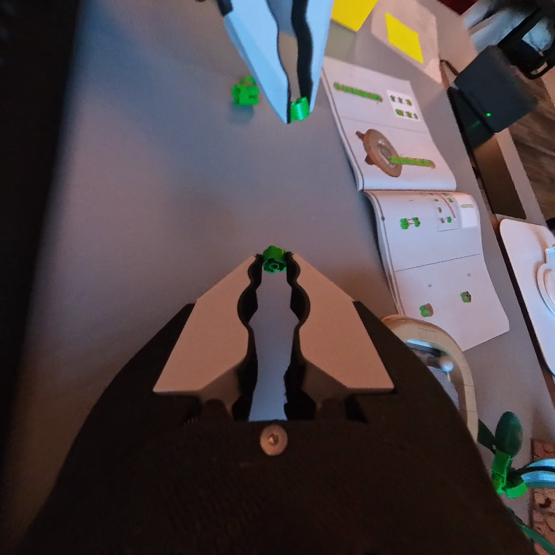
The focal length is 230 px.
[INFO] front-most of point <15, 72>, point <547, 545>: Point <15, 72>.
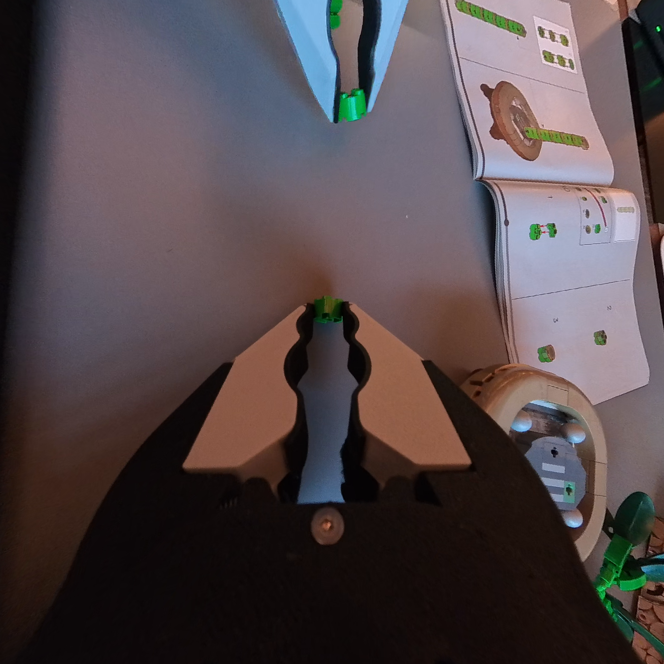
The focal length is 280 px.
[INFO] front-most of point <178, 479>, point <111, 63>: Point <178, 479>.
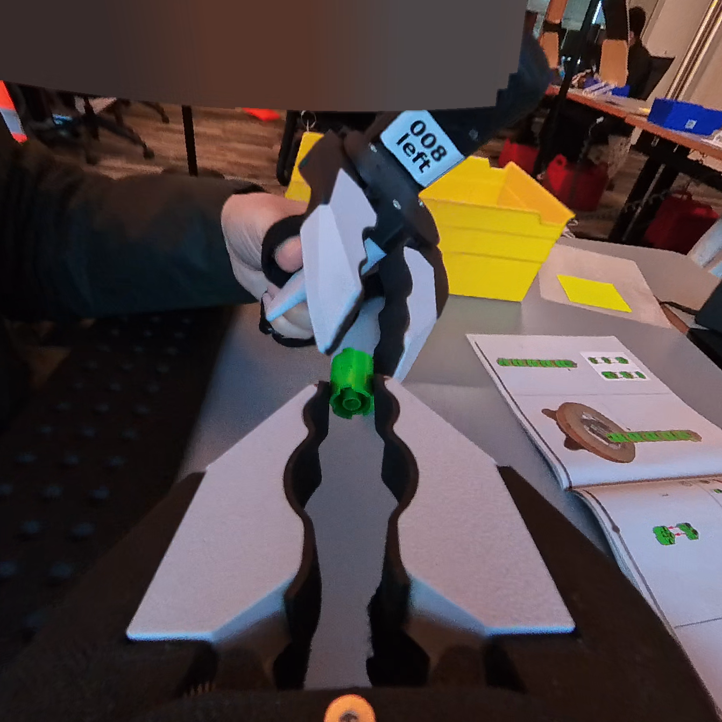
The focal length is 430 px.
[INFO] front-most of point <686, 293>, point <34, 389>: Point <34, 389>.
